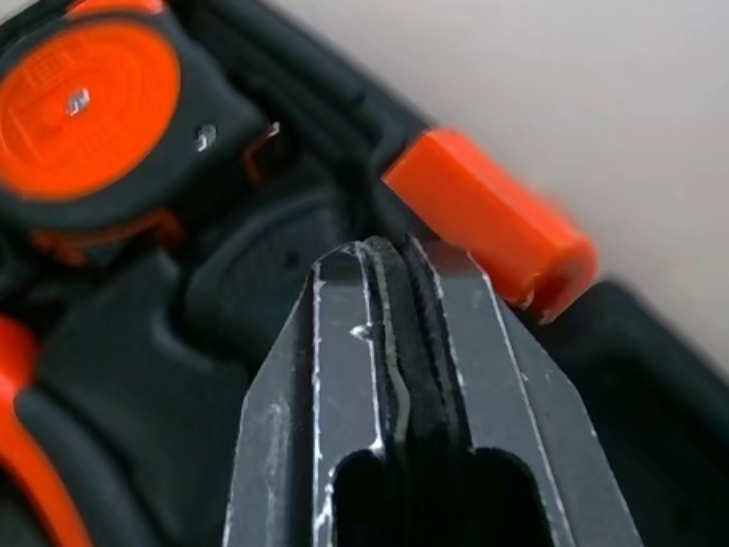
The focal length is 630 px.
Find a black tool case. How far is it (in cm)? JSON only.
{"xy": [725, 498], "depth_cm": 8.9}
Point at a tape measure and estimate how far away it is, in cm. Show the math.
Pixel: (111, 133)
Opposite edges: (12, 218), (204, 51)
Size in pixels = √((204 − 12)² + (218 − 51)²) = 254 px
Actual size ≈ 5.4 cm
Distance from the camera = focal length × actual size ÷ size in pixels = 630 × 5.4 ÷ 254 = 13.4 cm
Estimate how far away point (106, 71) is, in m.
0.14
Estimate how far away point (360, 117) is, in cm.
12.7
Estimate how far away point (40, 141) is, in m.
0.14
